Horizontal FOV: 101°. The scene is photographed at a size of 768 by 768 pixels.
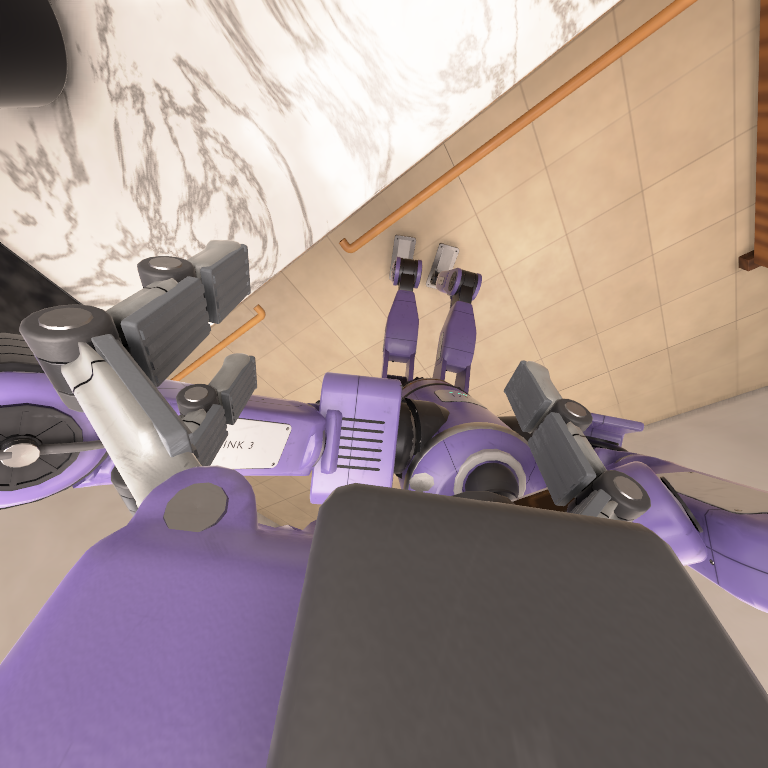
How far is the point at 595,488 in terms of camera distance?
104 mm

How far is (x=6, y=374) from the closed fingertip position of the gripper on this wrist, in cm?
21.6

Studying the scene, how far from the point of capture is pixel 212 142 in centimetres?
51.2

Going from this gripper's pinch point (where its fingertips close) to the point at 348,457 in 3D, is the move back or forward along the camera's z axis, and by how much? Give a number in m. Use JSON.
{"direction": "forward", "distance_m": 0.260}

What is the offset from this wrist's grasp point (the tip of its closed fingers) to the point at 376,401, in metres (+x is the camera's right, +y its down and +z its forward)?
(-0.012, 0.039, 0.265)

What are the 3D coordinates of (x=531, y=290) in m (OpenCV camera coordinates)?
(0.737, -0.467, 1.565)

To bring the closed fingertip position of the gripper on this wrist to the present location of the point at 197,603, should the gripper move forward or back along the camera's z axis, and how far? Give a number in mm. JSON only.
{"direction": "back", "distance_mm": 119}

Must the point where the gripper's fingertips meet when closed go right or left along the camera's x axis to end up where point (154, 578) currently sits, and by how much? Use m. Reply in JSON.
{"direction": "left", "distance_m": 0.028}

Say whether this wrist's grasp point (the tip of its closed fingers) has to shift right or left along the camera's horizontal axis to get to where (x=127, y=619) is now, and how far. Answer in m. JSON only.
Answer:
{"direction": "left", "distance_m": 0.028}

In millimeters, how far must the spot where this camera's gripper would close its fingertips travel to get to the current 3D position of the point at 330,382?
274

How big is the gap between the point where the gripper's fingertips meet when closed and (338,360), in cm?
175.2

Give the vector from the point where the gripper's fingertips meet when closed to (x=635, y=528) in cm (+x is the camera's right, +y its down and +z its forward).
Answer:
(2.0, 2.9, -12.5)

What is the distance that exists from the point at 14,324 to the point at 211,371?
1253 mm

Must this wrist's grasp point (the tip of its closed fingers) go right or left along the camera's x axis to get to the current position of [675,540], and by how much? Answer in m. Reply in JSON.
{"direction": "right", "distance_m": 0.206}

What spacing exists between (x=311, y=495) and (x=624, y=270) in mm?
1775

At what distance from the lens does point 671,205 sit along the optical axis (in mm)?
1315

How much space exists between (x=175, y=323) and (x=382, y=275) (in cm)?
155.4

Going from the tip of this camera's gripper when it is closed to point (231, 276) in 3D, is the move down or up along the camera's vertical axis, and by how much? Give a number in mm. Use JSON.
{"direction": "up", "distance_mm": 23}

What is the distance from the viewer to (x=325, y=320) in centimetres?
171.7

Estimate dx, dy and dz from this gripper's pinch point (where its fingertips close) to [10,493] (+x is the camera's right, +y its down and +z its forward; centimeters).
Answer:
(-22.9, 8.2, 3.7)
